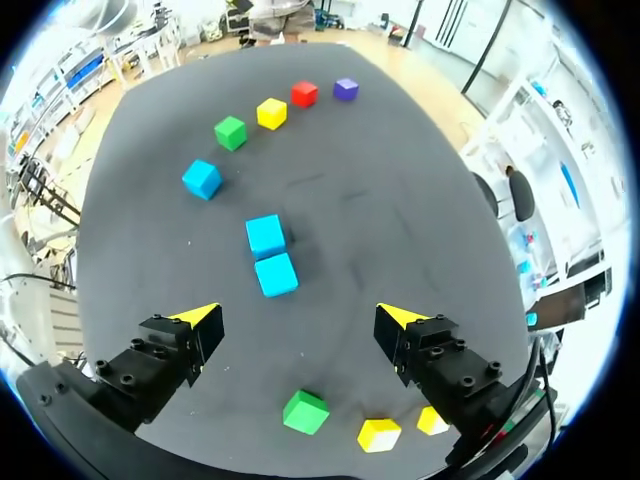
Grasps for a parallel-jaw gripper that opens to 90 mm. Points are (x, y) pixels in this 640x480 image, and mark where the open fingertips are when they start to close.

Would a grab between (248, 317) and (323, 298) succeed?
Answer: No

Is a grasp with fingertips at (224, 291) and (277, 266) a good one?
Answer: No

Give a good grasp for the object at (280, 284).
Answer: [[250, 286], [303, 269]]

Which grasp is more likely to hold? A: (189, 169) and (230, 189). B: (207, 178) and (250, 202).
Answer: A

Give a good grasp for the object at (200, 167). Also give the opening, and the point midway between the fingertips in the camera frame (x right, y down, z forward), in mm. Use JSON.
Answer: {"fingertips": [[190, 209], [218, 162]], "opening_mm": 69, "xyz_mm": [-119, -57, 223]}

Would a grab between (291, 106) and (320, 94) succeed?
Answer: Yes

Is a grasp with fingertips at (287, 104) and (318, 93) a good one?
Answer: Yes

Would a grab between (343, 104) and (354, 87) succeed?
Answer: Yes

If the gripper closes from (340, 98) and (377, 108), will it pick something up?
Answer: No

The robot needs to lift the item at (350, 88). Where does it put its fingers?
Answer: [[327, 87], [362, 97]]

